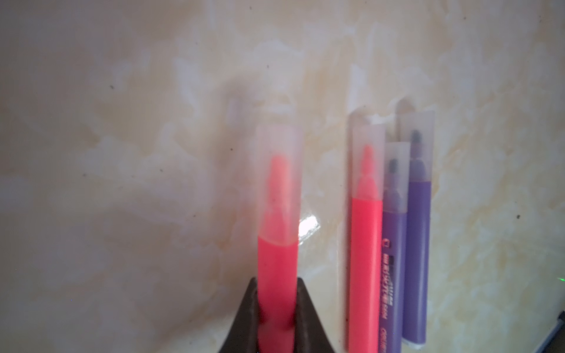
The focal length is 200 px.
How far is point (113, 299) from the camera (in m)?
0.084
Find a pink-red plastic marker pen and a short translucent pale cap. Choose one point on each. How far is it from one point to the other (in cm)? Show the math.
Pink-red plastic marker pen: at (367, 151), depth ≈ 10.2 cm
Short translucent pale cap: at (397, 150), depth ≈ 10.7 cm
Offset in the image plane ≈ 1.8 cm
Depth offset = 10.7 − 10.2 = 0.5 cm
Total distance = √(offset in the image plane² + depth offset²) = √(1.8² + 0.5²) = 1.9 cm
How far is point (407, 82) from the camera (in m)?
0.116
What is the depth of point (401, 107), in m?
0.116
